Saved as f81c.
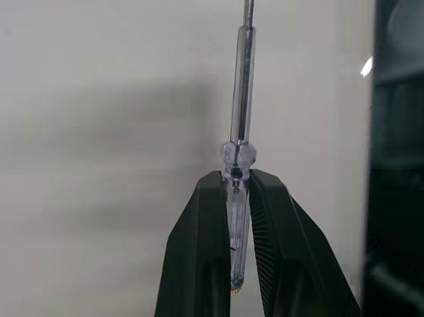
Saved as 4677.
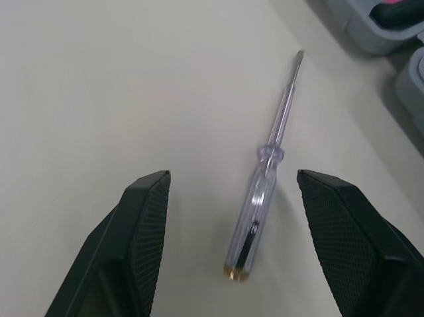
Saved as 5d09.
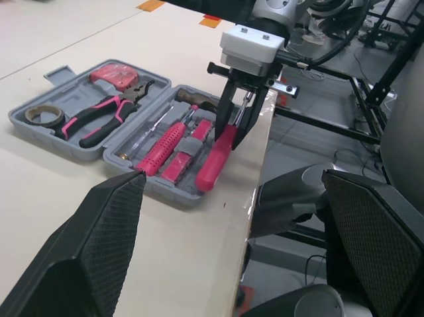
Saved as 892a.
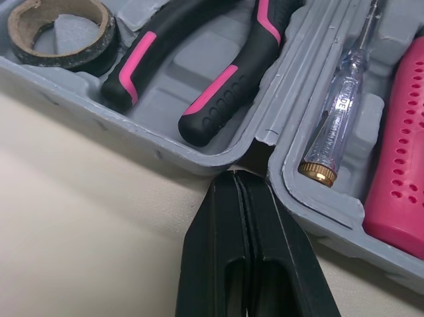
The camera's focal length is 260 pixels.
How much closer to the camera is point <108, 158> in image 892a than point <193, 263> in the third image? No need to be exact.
129mm.
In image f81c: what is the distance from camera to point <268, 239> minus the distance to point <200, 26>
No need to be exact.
-31mm.
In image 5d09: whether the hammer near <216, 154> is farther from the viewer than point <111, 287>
Yes.
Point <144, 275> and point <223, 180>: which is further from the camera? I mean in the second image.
Point <223, 180>.
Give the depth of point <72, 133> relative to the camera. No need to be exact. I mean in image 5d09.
292mm.
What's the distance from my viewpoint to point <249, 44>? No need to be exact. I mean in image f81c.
89mm.
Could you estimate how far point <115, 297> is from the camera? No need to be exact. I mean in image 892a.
76mm.
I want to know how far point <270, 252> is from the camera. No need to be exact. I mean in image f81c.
65mm.
